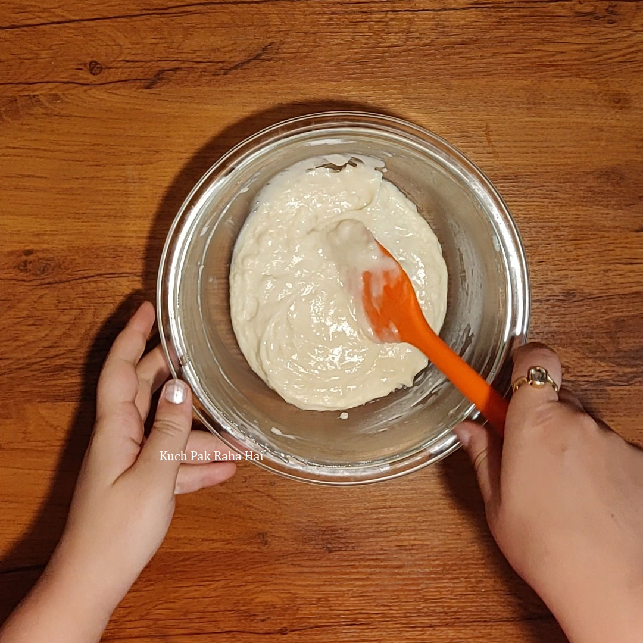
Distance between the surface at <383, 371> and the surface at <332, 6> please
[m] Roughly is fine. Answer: roughly 0.22 m
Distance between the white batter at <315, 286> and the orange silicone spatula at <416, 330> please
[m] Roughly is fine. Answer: roughly 0.07 m
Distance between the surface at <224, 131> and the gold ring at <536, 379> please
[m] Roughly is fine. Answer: roughly 0.24 m
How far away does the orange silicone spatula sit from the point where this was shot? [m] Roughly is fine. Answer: roughly 0.51 m
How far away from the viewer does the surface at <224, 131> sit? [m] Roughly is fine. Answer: roughly 0.55 m
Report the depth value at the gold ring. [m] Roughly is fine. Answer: roughly 0.47 m
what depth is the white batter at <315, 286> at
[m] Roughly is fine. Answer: roughly 0.54 m
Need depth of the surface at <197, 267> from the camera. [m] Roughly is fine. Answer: roughly 0.54 m
